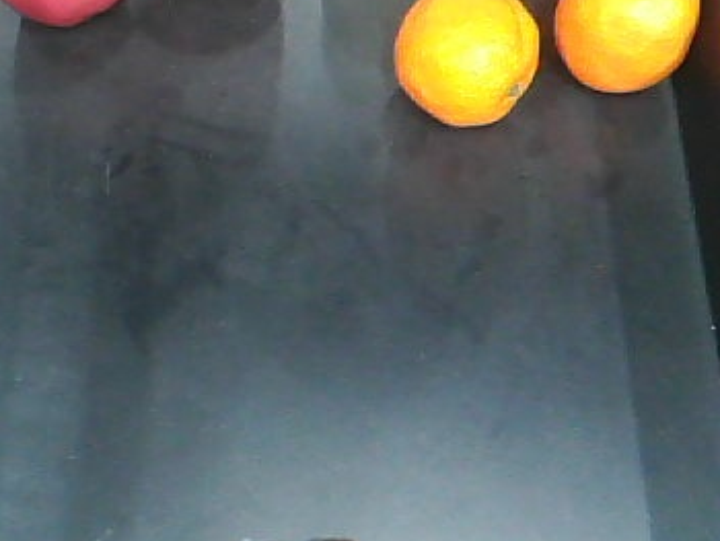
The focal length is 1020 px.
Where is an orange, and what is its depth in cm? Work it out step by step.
Pixel: (465, 40)
Endpoints: (407, 11), (525, 90)
Span in pixels = √((525 − 407)² + (90 − 11)²) = 142 px
Actual span ≈ 7.3 cm
Distance from the camera = focal length × actual span ÷ span in pixels = 1020 × 7.3 ÷ 142 = 52.4 cm
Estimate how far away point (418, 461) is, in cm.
48.3
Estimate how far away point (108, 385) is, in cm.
49.8
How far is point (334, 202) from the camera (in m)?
0.541
